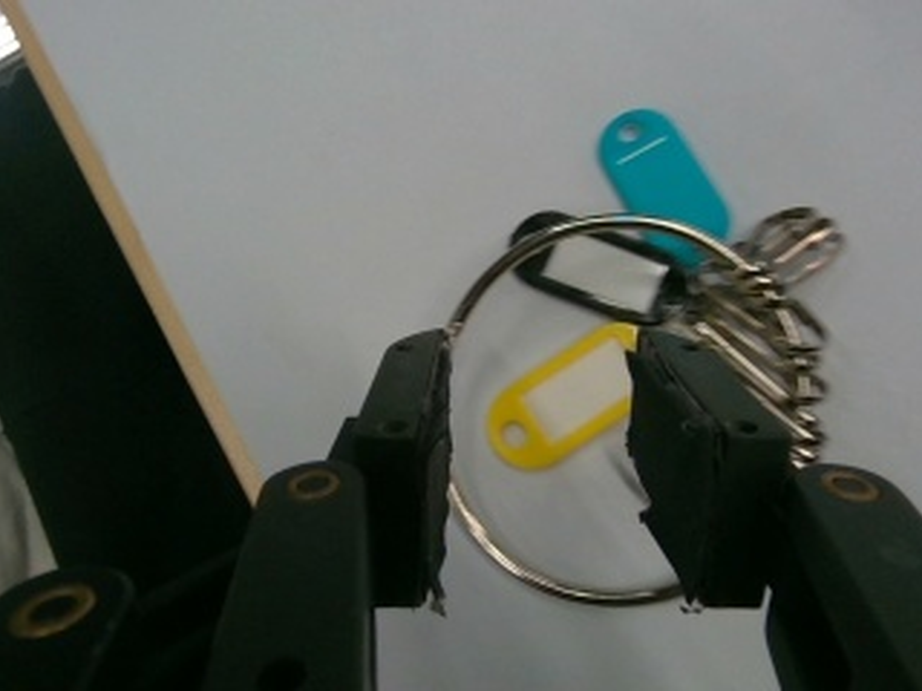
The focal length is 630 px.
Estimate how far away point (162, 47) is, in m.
0.206
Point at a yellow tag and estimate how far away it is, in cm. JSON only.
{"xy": [563, 401], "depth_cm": 15.9}
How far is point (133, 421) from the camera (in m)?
0.250
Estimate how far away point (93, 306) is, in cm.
26.7
